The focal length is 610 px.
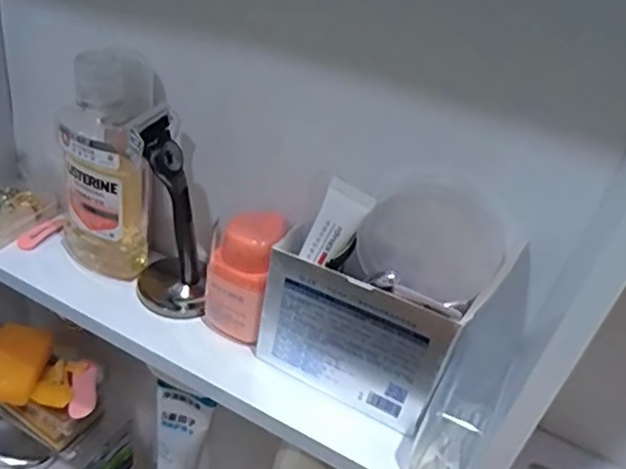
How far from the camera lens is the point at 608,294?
10.76 inches

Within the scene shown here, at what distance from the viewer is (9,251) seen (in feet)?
1.598

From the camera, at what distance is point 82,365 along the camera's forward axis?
59.9 cm

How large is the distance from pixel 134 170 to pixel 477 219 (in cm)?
22.4

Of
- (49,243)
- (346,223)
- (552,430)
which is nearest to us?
(346,223)

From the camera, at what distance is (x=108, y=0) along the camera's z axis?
0.561 metres

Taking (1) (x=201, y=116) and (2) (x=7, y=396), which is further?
(2) (x=7, y=396)

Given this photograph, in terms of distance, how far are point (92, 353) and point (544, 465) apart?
438 mm

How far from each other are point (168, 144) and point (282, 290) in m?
0.127

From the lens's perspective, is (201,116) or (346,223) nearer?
(346,223)

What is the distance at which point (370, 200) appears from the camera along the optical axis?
373 mm

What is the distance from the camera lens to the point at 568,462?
0.417 m

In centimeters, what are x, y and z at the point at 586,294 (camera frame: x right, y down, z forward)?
(11.1, 2.6, 27.7)

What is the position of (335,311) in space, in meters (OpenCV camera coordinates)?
(0.013, 0.048, 0.389)

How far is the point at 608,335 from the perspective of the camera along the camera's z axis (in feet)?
1.309

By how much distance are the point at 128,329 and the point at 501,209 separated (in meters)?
0.268

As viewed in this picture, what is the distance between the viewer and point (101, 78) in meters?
0.396

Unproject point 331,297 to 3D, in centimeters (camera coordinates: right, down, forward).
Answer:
(1.0, 3.9, 38.3)

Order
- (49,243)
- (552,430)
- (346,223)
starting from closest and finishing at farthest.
(346,223) → (552,430) → (49,243)

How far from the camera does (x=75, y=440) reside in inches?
23.31

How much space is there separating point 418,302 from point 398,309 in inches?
0.48

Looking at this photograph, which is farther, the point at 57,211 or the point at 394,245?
the point at 57,211

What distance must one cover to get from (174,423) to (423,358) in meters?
0.238
